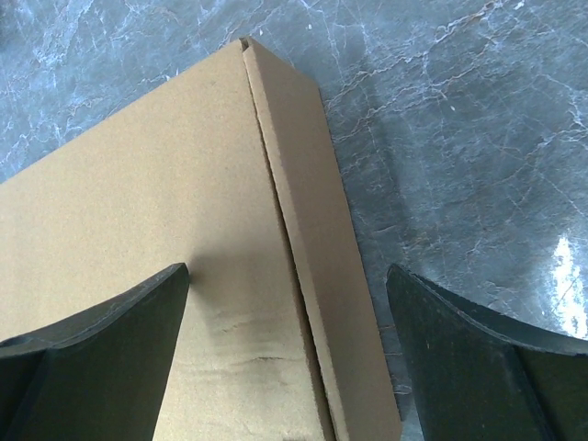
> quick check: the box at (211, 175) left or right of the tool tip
left
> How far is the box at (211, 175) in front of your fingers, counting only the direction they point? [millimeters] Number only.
26
